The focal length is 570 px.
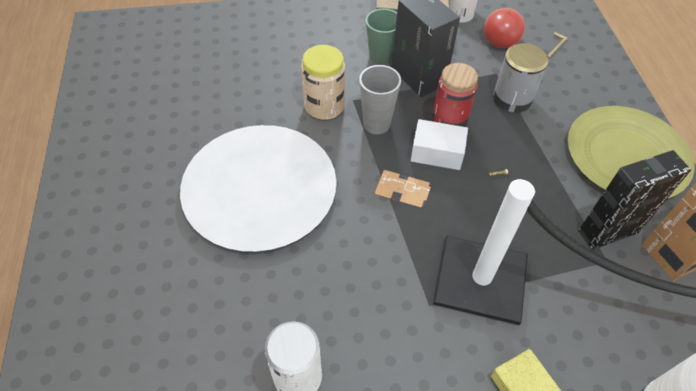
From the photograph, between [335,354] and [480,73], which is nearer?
[335,354]

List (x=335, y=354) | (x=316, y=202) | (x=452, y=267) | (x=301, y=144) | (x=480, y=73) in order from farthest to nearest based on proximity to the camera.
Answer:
(x=480, y=73) → (x=301, y=144) → (x=316, y=202) → (x=452, y=267) → (x=335, y=354)

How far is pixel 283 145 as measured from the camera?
1.007 meters

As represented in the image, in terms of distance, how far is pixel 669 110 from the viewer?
2170mm

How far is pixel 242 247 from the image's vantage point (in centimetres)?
88.3

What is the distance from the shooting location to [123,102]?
107.6 cm

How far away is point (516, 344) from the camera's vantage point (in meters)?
0.815

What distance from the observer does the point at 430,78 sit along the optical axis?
3.483ft

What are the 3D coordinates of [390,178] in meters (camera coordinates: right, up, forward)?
(0.073, 0.030, 0.979)

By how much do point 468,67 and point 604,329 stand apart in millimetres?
461

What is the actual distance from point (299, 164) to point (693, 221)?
0.608 meters

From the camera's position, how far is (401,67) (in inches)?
43.37

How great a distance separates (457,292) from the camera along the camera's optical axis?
843 millimetres

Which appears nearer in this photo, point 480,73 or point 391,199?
point 391,199

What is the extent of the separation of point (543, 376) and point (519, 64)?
527 millimetres

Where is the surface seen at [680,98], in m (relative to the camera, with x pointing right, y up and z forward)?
(1.295, 0.379, 2.208)

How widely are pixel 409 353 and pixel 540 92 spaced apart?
1.942ft
